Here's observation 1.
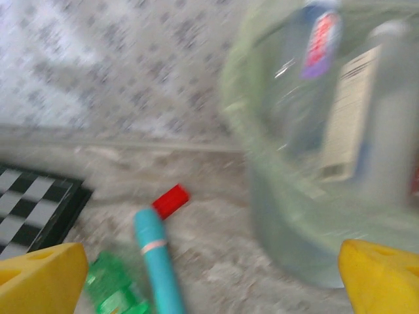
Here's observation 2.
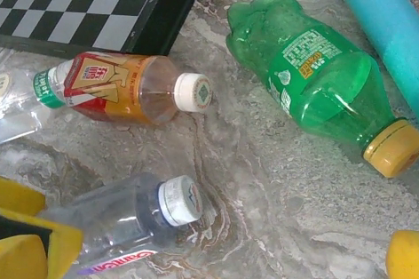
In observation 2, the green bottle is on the right.
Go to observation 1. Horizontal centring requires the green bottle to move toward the right.
